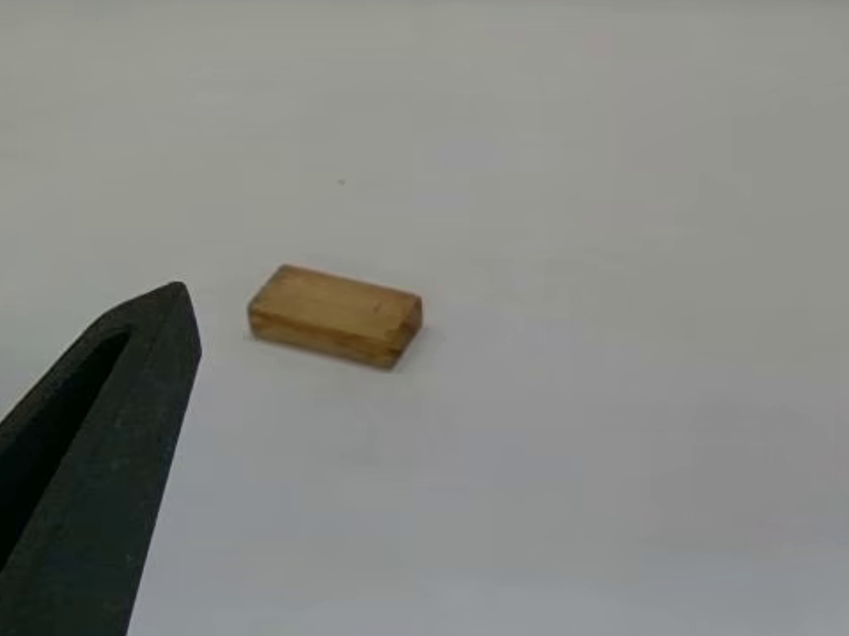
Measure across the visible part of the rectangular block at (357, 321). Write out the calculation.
Physical size ≈ 6.0 cm
Edge pixels: (254, 297), (416, 336)
Size in the image = sqrt((416 - 254)^2 + (336 - 297)^2) = 167 px
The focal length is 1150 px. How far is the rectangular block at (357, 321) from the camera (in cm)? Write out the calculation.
Distance from the camera = focal length * physical size / size in the image = 1150 * 6.0 / 167 = 41.3 cm
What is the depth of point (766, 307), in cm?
43.2
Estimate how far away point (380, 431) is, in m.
0.378
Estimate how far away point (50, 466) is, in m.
0.096
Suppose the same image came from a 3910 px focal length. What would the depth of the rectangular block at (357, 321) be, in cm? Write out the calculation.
Distance from the camera = focal length * physical size / size in the image = 3910 * 6.0 / 167 = 140.5 cm
